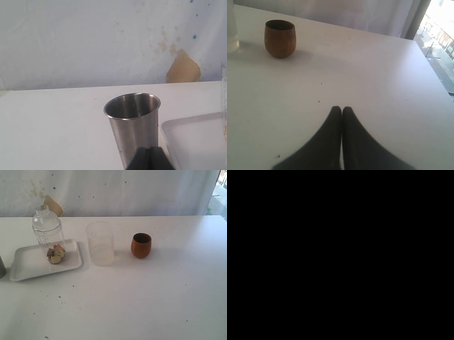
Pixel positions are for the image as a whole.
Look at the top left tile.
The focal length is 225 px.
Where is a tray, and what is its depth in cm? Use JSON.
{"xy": [201, 151], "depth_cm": 40.6}
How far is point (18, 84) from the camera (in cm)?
75.5
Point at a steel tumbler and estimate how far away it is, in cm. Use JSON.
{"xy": [132, 125], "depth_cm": 30.5}
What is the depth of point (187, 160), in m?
0.387
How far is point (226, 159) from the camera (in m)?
0.383
